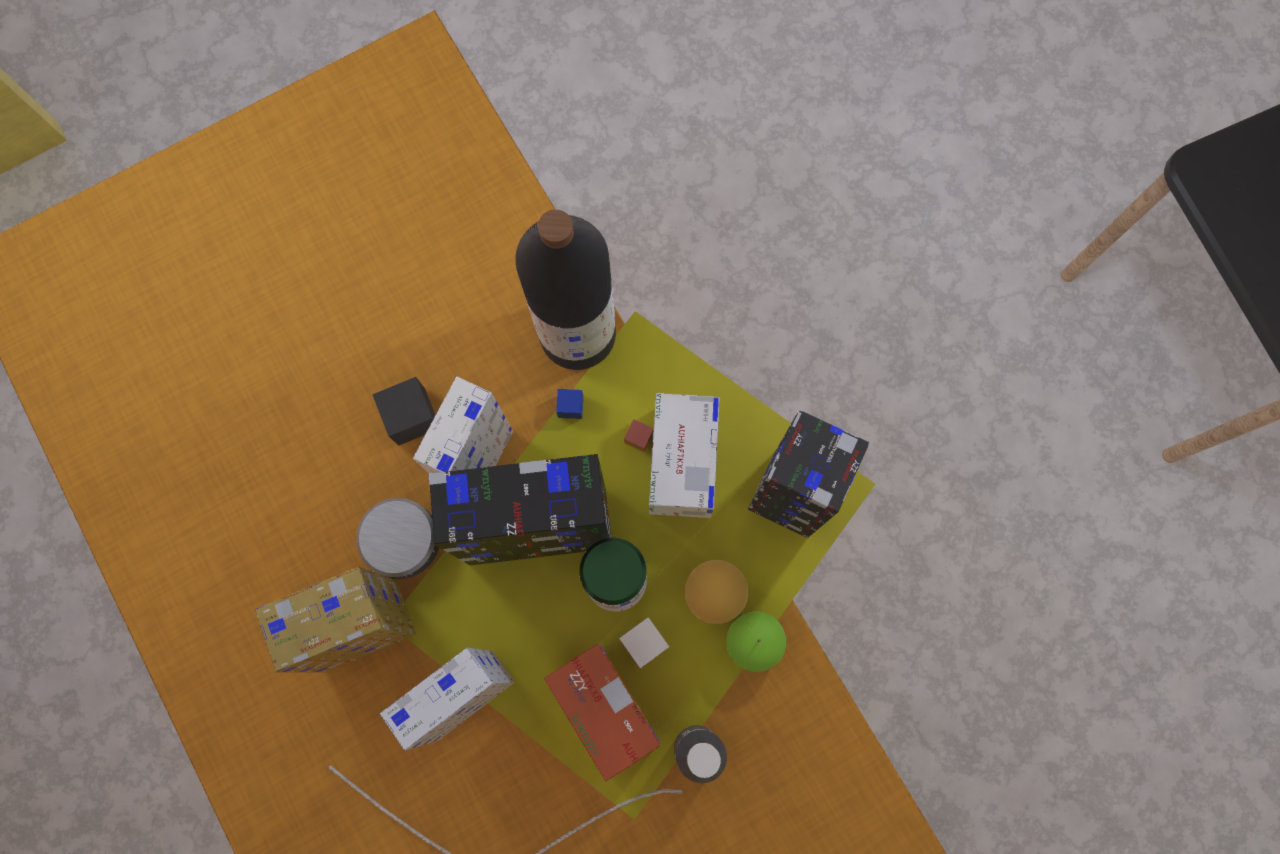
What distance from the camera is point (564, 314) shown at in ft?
3.485

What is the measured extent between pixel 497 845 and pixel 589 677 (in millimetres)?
212

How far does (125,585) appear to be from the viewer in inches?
47.57

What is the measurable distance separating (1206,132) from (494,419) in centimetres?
171.2

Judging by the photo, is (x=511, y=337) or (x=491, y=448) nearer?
(x=491, y=448)

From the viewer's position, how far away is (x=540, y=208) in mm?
1300

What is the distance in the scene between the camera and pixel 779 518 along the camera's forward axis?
1181mm

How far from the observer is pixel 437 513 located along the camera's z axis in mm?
1014

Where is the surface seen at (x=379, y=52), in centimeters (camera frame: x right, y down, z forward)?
(-31.5, -45.4, 134.5)

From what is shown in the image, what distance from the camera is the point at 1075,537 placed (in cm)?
198.9

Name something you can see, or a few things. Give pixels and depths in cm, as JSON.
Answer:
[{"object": "box", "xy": [602, 712], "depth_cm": 109.7}, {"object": "bottle", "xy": [700, 754], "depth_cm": 101.6}]

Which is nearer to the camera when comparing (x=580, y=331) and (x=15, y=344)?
(x=580, y=331)

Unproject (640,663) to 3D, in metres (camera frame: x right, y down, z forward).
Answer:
(0.001, 0.245, 1.150)

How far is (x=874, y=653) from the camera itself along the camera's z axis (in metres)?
1.947

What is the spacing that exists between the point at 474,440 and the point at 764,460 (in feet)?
1.095

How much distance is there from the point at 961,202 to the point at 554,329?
1.277 meters

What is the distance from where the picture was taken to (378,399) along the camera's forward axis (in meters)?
1.199

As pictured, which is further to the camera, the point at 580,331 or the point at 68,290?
the point at 68,290
